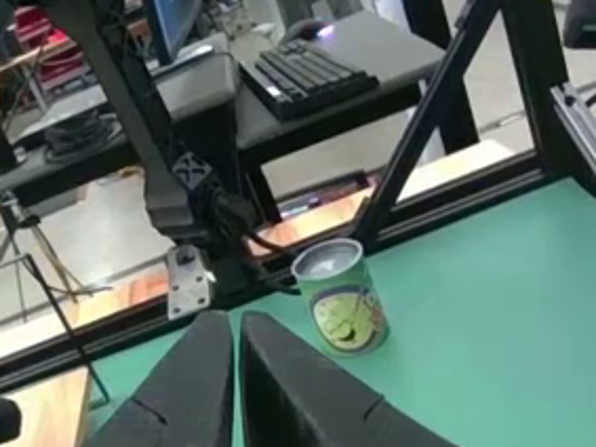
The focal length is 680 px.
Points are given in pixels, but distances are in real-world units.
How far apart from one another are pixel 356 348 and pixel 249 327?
0.53 metres

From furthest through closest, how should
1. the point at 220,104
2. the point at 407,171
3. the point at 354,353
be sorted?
1. the point at 220,104
2. the point at 407,171
3. the point at 354,353

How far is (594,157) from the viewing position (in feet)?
2.26

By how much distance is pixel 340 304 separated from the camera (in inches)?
23.35

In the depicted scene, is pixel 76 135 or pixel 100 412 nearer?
pixel 100 412

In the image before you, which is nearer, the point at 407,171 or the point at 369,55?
the point at 407,171

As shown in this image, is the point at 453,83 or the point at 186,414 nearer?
the point at 186,414

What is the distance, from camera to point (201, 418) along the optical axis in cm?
6.9

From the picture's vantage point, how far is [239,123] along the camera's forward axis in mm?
1123

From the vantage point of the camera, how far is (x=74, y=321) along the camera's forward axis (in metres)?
0.81

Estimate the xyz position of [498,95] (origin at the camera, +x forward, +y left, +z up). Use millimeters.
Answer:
(2893, -773, 507)

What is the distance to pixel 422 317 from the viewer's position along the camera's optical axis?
0.63 meters

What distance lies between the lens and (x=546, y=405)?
50.5 cm

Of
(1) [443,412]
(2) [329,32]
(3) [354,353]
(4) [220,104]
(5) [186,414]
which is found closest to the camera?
(5) [186,414]

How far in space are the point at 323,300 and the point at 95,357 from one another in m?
0.29

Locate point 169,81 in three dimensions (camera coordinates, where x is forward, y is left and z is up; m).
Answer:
(1.253, 0.242, 0.265)

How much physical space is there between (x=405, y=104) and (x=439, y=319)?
516 mm

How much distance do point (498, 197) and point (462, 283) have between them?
143 mm

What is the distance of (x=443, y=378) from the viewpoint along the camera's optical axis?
55.5 cm

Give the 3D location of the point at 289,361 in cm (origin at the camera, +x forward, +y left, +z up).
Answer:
(8.6, 0.1, -1.7)

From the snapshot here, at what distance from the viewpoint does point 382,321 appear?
24.40 inches

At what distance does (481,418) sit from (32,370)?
1.617 feet

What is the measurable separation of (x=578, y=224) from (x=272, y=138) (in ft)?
1.64
